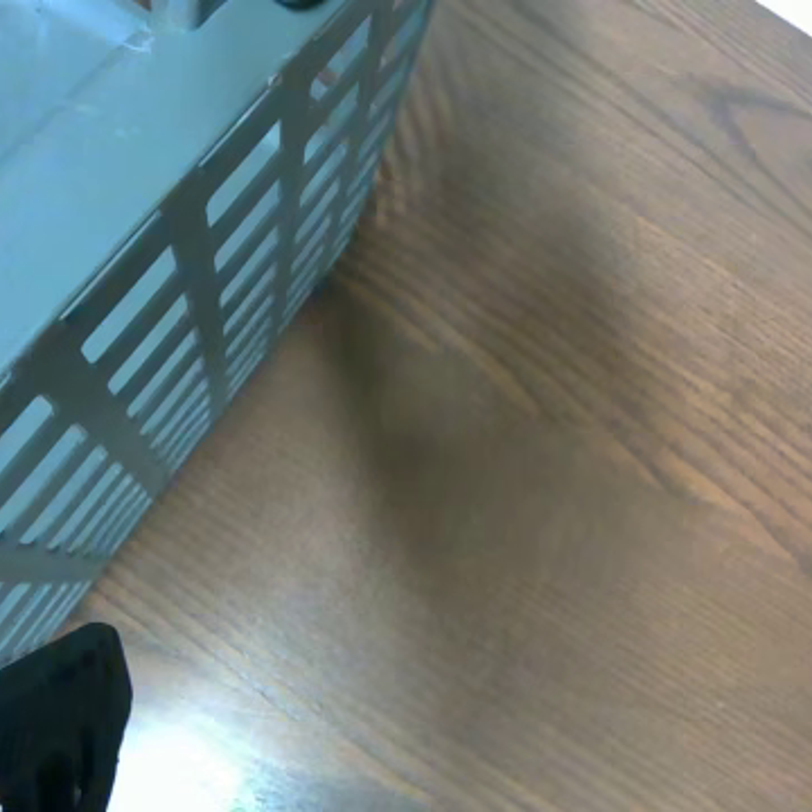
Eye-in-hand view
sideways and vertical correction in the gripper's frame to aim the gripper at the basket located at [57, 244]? 6.4 centimetres left, 4.5 centimetres up.
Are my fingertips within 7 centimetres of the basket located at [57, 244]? No.
